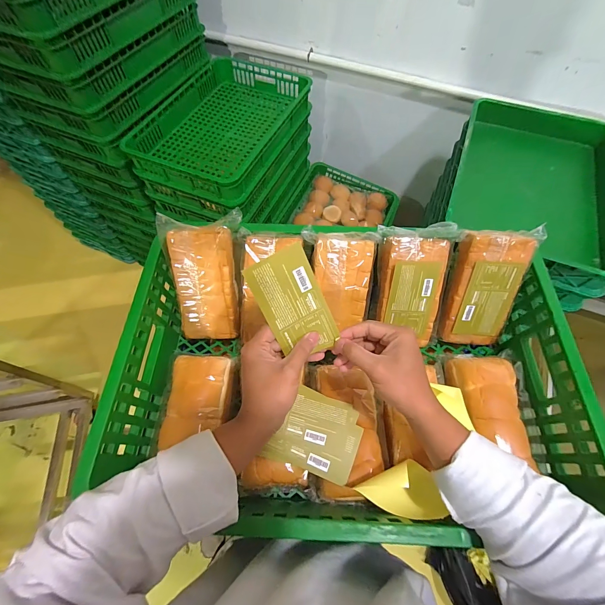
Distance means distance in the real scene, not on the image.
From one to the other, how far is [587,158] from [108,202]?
1.701 metres

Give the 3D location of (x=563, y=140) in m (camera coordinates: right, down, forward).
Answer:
(0.765, -0.475, 0.895)

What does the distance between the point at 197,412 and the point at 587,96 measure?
1531mm

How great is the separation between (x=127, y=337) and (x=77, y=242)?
1.760m

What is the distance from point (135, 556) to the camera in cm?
26.5

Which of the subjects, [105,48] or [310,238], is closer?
[310,238]

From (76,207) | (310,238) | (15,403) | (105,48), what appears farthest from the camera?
(76,207)

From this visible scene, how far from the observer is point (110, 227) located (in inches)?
60.10

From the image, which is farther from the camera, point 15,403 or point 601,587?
point 15,403

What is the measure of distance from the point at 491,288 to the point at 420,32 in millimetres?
1069

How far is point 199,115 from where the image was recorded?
1131 mm

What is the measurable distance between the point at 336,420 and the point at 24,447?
1633 mm

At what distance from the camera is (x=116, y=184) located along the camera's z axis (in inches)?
44.48

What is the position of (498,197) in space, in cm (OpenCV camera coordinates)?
(66.8, -35.7, 104.0)

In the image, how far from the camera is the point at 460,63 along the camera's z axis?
1.059 meters

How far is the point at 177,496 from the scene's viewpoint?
0.930 feet

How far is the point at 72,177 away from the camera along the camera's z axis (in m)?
1.237

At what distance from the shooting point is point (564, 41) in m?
0.941

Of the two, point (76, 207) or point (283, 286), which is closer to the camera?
point (283, 286)

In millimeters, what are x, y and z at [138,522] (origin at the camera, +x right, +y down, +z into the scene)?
(-144, 193, 268)

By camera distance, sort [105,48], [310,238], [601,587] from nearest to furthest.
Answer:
[601,587]
[310,238]
[105,48]

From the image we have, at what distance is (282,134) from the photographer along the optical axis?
1030 mm

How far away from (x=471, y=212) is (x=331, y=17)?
2.825 ft
